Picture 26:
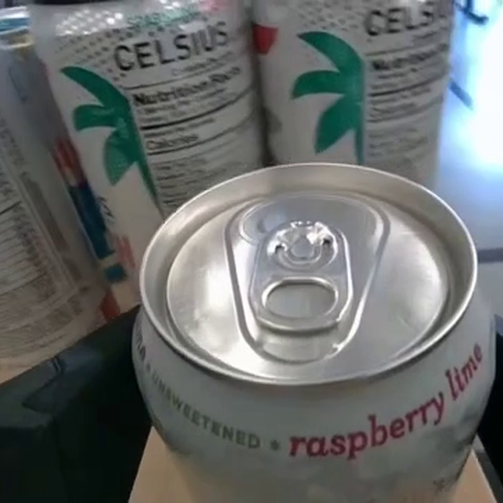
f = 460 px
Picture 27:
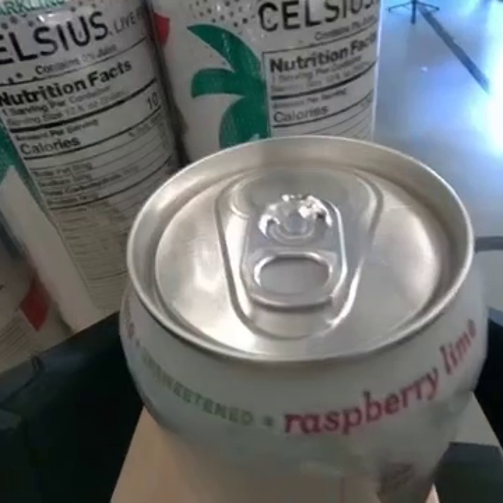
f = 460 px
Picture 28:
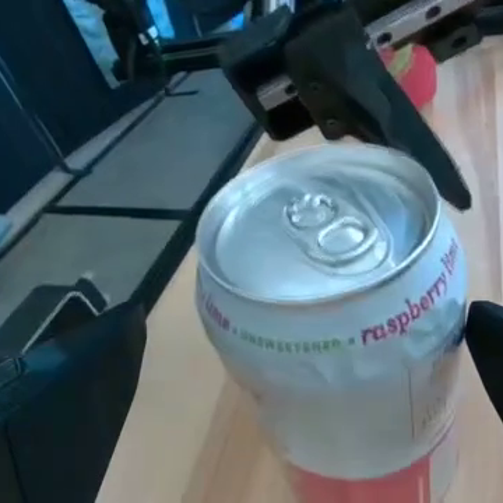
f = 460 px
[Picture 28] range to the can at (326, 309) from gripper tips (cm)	2.1
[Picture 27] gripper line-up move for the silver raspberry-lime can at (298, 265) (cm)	left: 0.7, then up: 2.8
